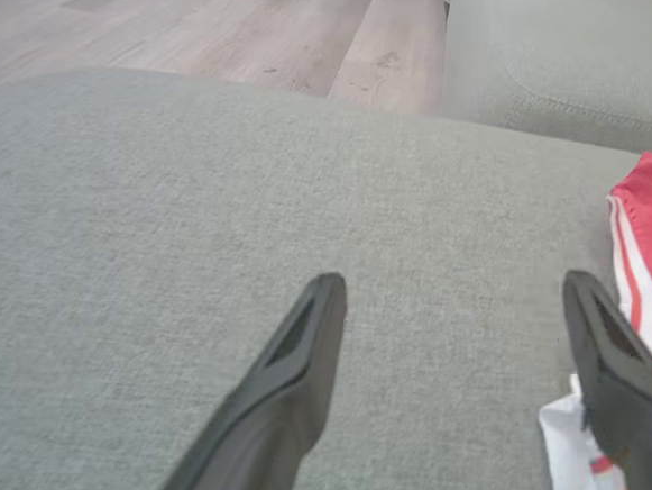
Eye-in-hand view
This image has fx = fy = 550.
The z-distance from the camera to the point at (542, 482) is 15.8 centimetres.
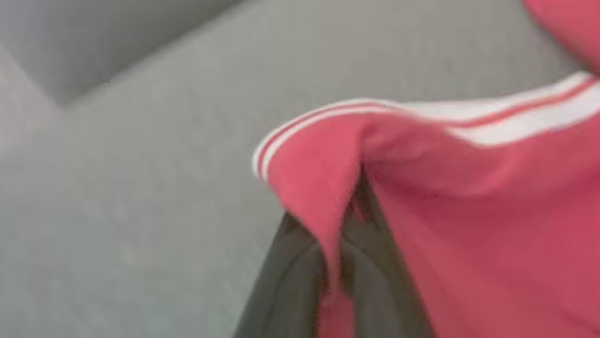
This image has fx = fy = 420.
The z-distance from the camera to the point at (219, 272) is 17.0 centimetres.
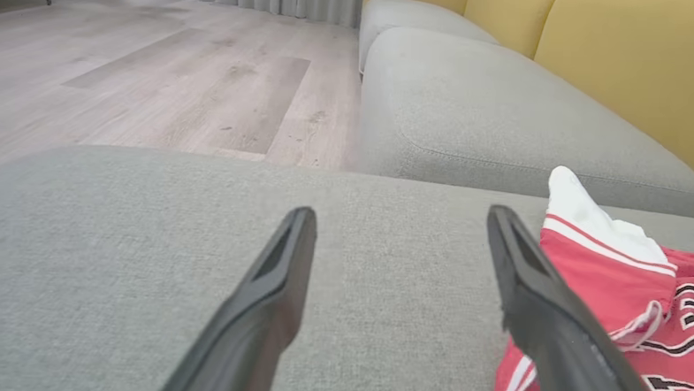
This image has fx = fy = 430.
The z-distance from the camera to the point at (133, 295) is 24.6 centimetres.
